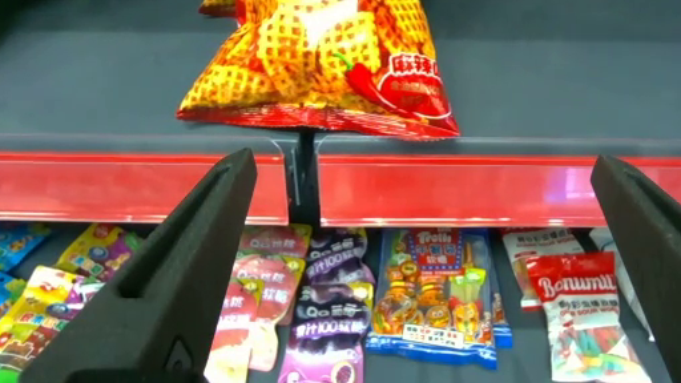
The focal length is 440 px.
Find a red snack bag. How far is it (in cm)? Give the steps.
Position in the image: (573, 279)
Endpoints: (573, 254), (602, 382)
Size in the image = sqrt((602 - 573)^2 + (382 - 254)^2) = 131 px
Real size ≈ 17.6 cm
Depth = focal length * real size / size in the image = 440 * 17.6 / 131 = 59.1 cm
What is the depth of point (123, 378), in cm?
6.2
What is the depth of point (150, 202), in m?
0.237
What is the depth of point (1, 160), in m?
0.230
